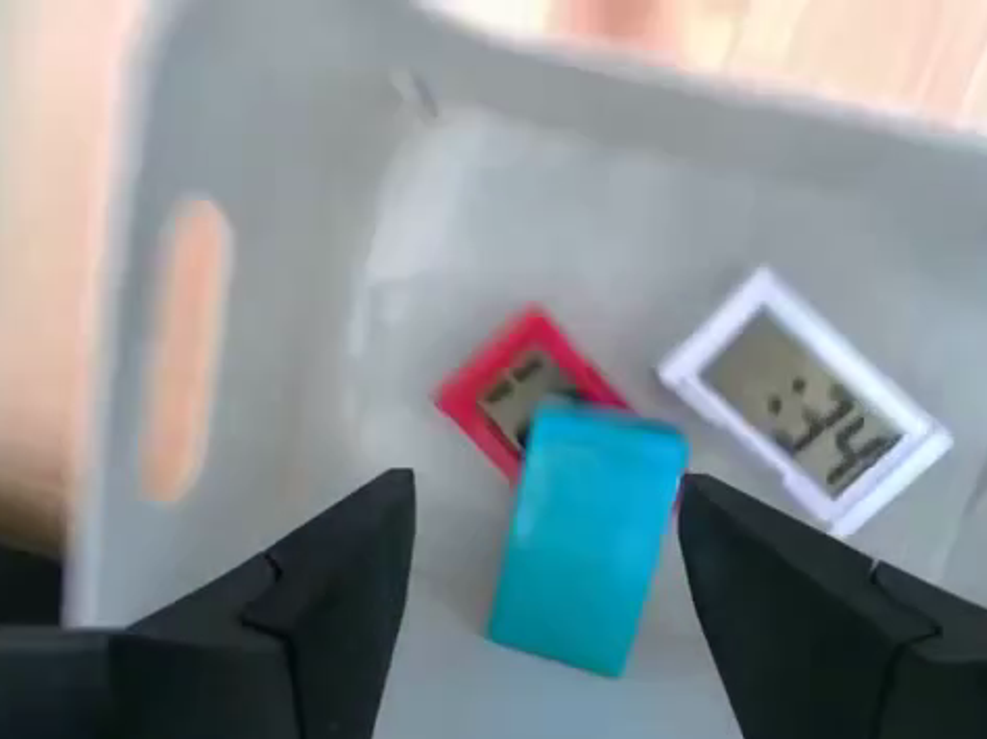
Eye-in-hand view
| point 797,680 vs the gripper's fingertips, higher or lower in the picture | lower |
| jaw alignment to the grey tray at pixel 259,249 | 70mm left; 27mm up |
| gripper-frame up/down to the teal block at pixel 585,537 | 30mm down |
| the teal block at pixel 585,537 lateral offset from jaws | 13mm right |
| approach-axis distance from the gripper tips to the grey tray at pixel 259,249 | 85mm |
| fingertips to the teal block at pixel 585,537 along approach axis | 36mm |
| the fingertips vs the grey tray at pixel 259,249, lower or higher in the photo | lower |
